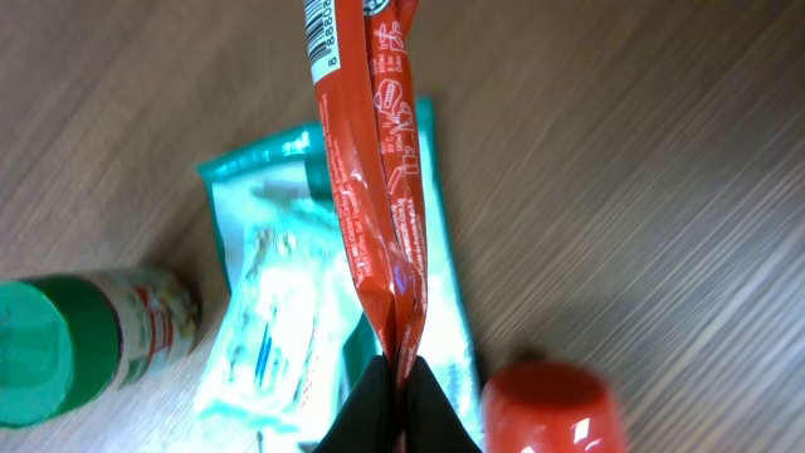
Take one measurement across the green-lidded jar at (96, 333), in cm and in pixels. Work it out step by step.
Actual size ≈ 5.7 cm
Endpoints: (91, 273), (101, 392)
Size in the image = sqrt((101 - 91)^2 + (392 - 273)^2) = 119 px
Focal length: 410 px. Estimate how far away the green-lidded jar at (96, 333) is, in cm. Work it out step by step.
Depth = focal length * actual size / size in the image = 410 * 5.7 / 119 = 19.6 cm
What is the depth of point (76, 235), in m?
0.268
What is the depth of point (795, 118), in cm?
19.3
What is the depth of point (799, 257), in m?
0.193
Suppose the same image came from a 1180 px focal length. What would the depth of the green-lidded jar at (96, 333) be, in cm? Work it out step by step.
Depth = focal length * actual size / size in the image = 1180 * 5.7 / 119 = 56.5 cm
